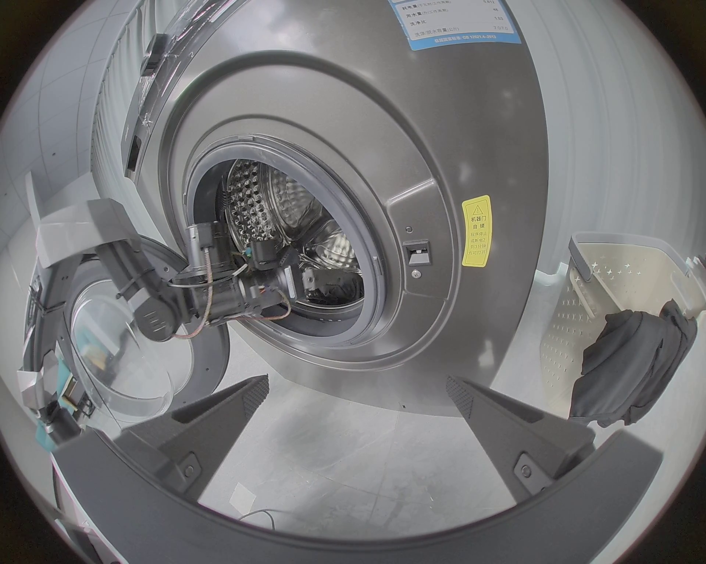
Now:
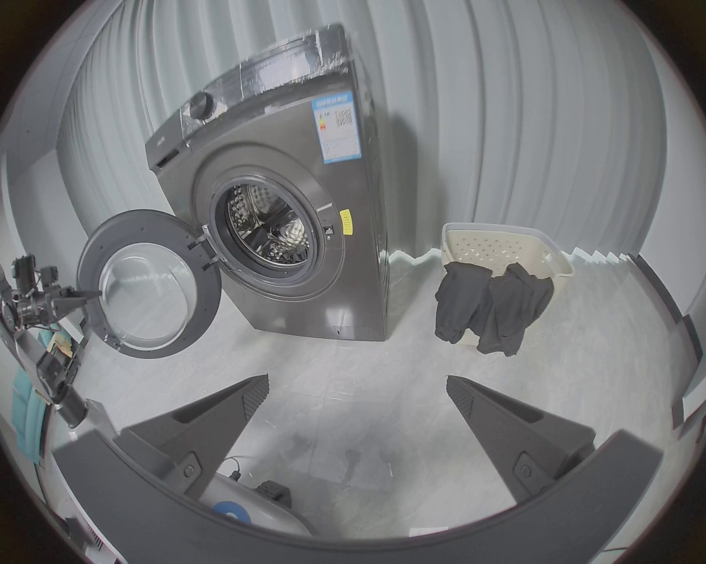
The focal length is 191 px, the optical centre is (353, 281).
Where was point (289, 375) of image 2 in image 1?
[328, 454]
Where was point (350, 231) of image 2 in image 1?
[482, 257]
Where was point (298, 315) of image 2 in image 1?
[343, 381]
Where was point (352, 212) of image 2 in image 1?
[496, 201]
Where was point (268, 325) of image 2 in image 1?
[302, 379]
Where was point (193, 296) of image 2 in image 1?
[187, 351]
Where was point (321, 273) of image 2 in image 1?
[389, 338]
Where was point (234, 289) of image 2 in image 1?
[249, 336]
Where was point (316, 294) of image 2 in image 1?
[376, 365]
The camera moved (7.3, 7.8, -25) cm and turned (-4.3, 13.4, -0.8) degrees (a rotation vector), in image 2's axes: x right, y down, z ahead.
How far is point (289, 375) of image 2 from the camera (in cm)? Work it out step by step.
Match in image 1: (328, 454)
Lens distortion: too large to triangulate
Depth ≈ 65.3 cm
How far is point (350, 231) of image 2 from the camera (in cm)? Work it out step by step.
Match in image 1: (482, 257)
Lens distortion: too large to triangulate
Depth ≈ 39.6 cm
